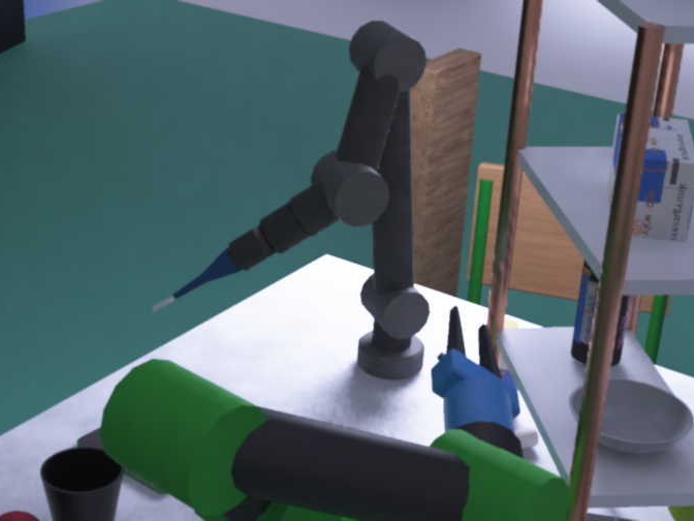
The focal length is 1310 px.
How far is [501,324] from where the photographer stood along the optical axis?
57.66 inches

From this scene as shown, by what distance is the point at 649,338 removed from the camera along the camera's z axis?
2743mm

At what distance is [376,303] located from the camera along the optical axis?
1.790 m

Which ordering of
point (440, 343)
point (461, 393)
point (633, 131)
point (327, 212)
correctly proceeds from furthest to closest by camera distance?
point (440, 343)
point (327, 212)
point (461, 393)
point (633, 131)

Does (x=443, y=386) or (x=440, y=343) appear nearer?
(x=443, y=386)

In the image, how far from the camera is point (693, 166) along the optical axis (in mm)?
1151

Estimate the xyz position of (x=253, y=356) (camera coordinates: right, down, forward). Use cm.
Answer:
(-13.2, 13.5, 185.6)

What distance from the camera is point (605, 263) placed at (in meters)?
1.086

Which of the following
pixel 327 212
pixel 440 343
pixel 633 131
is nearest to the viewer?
pixel 633 131

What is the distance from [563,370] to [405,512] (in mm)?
343

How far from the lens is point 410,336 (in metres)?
1.802

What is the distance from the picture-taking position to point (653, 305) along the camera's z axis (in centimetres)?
271.6

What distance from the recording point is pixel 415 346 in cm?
183.5

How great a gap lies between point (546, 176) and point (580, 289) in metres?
0.144

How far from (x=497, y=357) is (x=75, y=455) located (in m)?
0.488

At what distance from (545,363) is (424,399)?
0.389 m

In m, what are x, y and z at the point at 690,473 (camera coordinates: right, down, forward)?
(0.319, 0.198, 1.232)

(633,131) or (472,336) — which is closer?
(633,131)

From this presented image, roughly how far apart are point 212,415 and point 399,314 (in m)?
0.744

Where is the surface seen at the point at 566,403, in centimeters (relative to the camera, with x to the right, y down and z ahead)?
(22.2, 14.4, 133.5)

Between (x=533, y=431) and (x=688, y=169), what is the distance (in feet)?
1.965

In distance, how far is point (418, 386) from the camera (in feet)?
5.928

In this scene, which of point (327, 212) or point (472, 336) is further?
point (472, 336)
